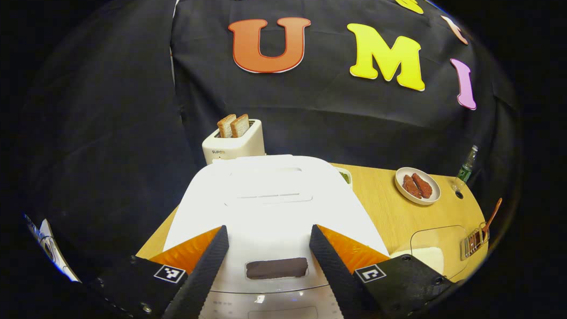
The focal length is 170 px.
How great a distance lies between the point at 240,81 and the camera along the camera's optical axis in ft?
1.854

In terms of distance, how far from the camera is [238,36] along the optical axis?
1.545 ft

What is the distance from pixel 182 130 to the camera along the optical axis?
0.656m

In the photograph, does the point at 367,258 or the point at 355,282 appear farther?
the point at 367,258

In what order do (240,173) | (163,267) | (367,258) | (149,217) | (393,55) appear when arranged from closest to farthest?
(163,267)
(367,258)
(240,173)
(393,55)
(149,217)

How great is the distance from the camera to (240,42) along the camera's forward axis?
485mm

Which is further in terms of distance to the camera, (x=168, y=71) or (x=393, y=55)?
(x=168, y=71)

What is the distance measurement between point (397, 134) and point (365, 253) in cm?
64.3

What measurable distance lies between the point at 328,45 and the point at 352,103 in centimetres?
25.7

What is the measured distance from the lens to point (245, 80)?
56.1 centimetres

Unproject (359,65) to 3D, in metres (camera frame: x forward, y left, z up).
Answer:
(0.481, -0.275, 0.379)

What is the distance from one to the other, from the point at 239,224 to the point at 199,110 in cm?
65.0

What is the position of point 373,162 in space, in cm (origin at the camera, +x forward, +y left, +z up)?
(65.3, -38.0, -1.1)

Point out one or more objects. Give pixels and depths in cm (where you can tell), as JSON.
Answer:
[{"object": "clear rice container", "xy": [431, 245]}, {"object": "wooden spoon", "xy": [491, 217]}, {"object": "bottle", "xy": [465, 169]}, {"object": "toaster", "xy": [232, 146], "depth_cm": 37.8}, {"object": "metal chopstick holder", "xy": [474, 239]}, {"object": "white rice cooker", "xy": [265, 203]}]

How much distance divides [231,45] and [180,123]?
430 mm

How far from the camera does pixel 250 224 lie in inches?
6.70

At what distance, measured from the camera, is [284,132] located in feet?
2.124

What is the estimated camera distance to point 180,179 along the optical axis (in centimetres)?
70.8
